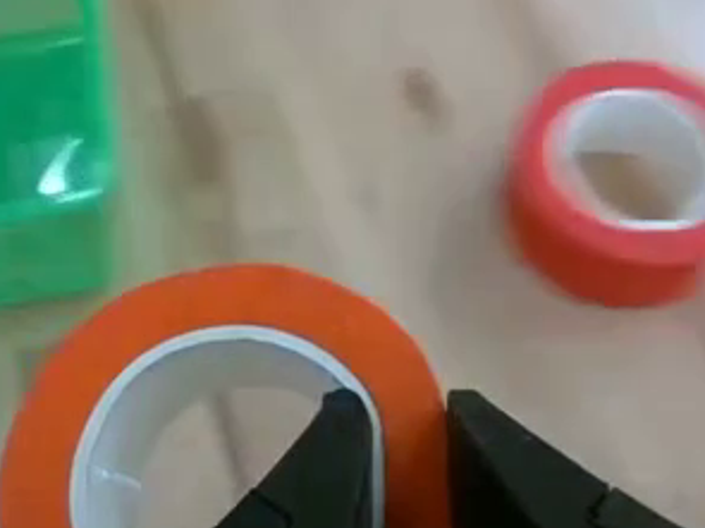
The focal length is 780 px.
Query: What distance separates the orange tape roll seen at (x=221, y=471) from the camera? Use inches. Leave out the unit.
Result: 7.1
Query: Range to the spot at (x=299, y=361)? Use inches. Leave out the unit.
Result: 4.6
Query: What's the as-the-crow-flies distance from the orange tape roll seen at (x=221, y=471) to the spot at (x=419, y=326)? Use inches. Leave out the unit.
Result: 2.4
